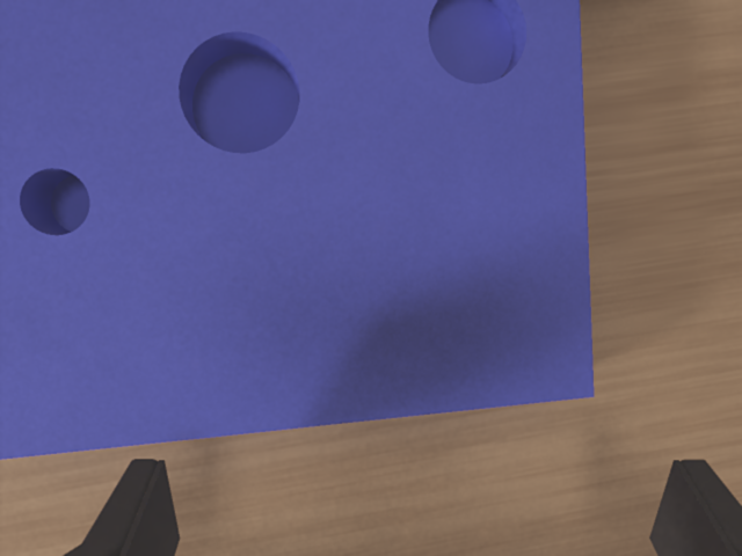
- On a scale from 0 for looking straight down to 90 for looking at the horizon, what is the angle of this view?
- roughly 8°
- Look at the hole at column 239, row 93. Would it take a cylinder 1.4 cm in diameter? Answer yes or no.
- yes
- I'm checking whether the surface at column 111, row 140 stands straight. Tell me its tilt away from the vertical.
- roughly 90°
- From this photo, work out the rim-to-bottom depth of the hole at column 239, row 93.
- roughly 1.7 cm
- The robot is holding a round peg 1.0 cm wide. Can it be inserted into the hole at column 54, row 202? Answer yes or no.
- yes
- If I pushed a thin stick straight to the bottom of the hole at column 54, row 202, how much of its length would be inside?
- roughly 1.7 cm
